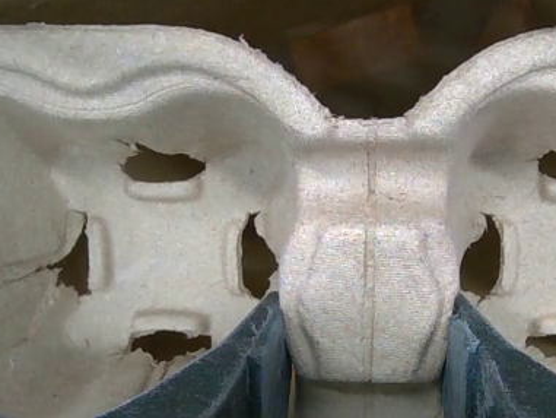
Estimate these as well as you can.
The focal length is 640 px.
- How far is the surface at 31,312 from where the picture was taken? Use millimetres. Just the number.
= 165
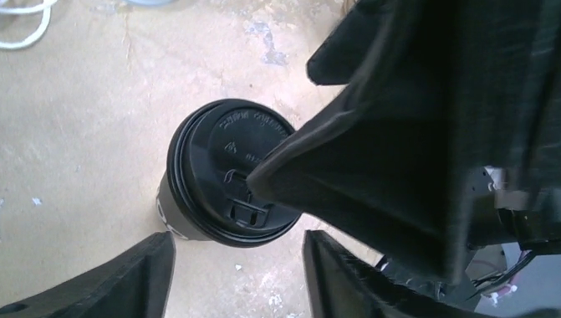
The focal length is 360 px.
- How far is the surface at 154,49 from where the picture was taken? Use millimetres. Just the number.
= 331
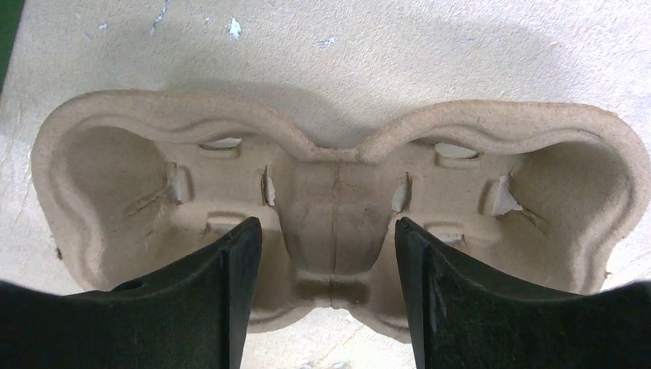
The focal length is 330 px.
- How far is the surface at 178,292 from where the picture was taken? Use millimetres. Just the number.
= 70
